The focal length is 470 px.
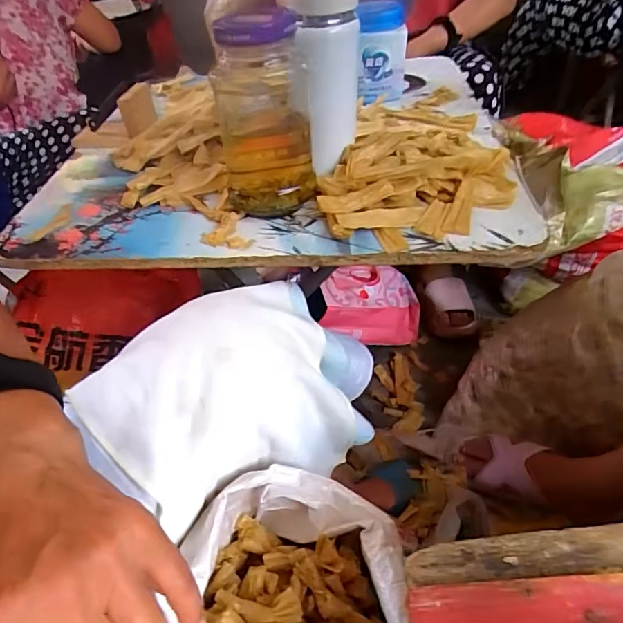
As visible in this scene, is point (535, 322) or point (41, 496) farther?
point (535, 322)

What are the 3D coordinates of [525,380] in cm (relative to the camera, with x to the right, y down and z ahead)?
(33.6, 11.4, 78.9)

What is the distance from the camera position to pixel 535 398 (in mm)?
770

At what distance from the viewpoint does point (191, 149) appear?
58.0cm

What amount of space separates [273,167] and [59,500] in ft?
1.33

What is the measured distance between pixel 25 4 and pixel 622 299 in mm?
1419

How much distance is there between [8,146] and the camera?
0.84 meters

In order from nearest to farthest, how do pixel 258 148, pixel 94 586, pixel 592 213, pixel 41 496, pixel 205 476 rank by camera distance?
pixel 94 586
pixel 41 496
pixel 205 476
pixel 258 148
pixel 592 213

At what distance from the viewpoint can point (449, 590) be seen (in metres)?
0.28

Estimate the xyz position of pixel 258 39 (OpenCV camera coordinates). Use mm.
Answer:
(-46, -224, 400)

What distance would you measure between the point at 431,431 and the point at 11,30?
135.1 centimetres

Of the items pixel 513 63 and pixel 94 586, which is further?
pixel 513 63

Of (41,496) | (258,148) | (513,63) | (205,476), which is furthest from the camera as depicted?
(513,63)

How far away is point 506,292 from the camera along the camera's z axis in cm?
112.6

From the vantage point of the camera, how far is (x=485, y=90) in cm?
92.8

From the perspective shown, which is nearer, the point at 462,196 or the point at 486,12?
the point at 462,196

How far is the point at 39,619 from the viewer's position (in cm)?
16.1

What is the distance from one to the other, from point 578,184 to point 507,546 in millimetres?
724

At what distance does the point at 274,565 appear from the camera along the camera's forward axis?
1.329ft

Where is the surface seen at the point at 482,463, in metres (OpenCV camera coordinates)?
(0.253, 0.232, 0.730)

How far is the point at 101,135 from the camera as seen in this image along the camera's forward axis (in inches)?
26.41

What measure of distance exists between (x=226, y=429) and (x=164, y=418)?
0.06 m

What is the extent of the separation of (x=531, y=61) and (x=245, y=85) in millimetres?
1769
